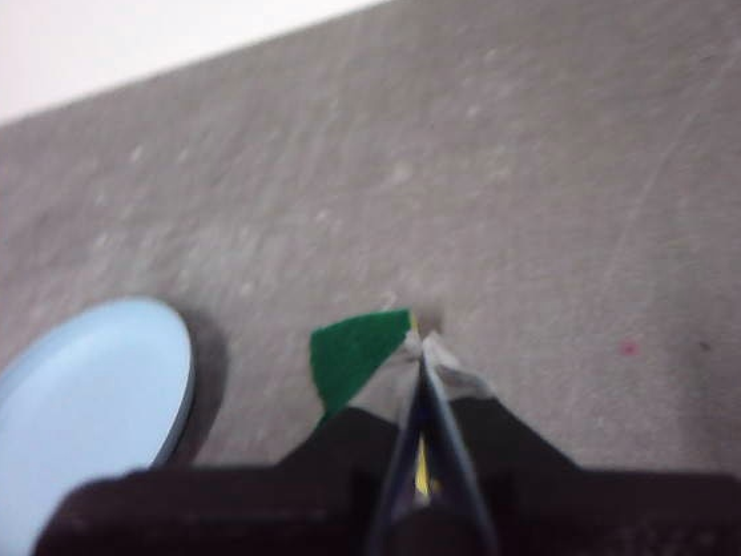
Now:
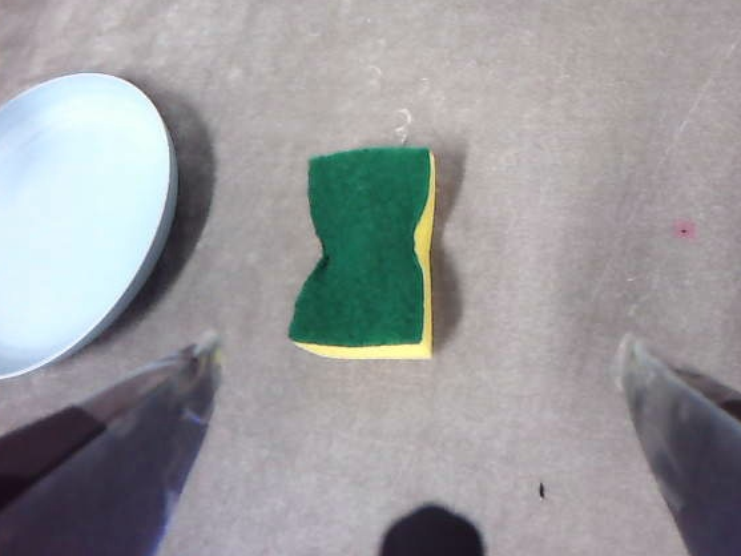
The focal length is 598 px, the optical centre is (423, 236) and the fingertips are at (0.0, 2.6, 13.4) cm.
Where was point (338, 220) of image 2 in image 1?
[337, 377]
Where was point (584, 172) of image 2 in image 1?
[539, 317]
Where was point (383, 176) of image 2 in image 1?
[373, 334]
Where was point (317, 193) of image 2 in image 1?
[317, 359]
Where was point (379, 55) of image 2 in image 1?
[365, 256]
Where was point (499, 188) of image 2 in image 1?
[473, 339]
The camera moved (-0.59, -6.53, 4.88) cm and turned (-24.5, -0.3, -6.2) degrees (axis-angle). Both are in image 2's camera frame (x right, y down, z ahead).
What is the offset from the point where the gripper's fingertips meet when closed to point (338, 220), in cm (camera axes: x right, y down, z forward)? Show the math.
Same point in image 1: (337, 377)
Lens distortion: small
Without the rotation = (337, 377) rotated by (24.5, 0.3, 6.2) degrees = (340, 108)
Disparity in y = 108 - 220 = -112 px
Pixels from centre = 108 - 236 = -128 px
Depth = (focal length * move down - pixels from centre * move ahead) / disparity = (598 * (-6.53) - (-128) * 4.88) / (-112) = (-3904.94 - (-624.64)) / (-112) = -3280.3 / (-112) = 29.3 cm
Right of the camera = (x - centre x) * depth / focal length = (338 - 423) * 29.3 / 598 = -4.2 cm
Down from the camera = (y - centre y) * depth / focal length = (220 - 236) * 29.3 / 598 = -0.8 cm
From the fingertips = (right, down, depth) - fingertips = (-4.2, -0.8, 29.3) - (0.0, 2.6, 13.4) = (-4.2, -3.4, 15.9) cm
Between the fingers? no
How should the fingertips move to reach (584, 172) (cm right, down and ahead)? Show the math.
Same point in image 1: (539, 317)
Lens distortion: small
Without the rotation = (539, 317) rotated by (24.5, 0.3, 6.2) degrees = (550, 69)
Disparity in y = 69 - 172 = -103 px
Pixels from centre = 69 - 236 = -167 px
Depth = (focal length * move down - pixels from centre * move ahead) / disparity = (598 * (-6.53) - (-167) * 4.88) / (-103) = (-3904.94 - (-814.96)) / (-103) = -3089.98 / (-103) = 30.0 cm
Right of the camera = (x - centre x) * depth / focal length = (584 - 423) * 30.0 / 598 = 8.1 cm
Down from the camera = (y - centre y) * depth / focal length = (172 - 236) * 30.0 / 598 = -3.2 cm
From the fingertips = (right, down, depth) - fingertips = (8.1, -3.2, 30.0) - (0.0, 2.6, 13.4) = (8.1, -5.8, 16.6) cm
Between the fingers? no
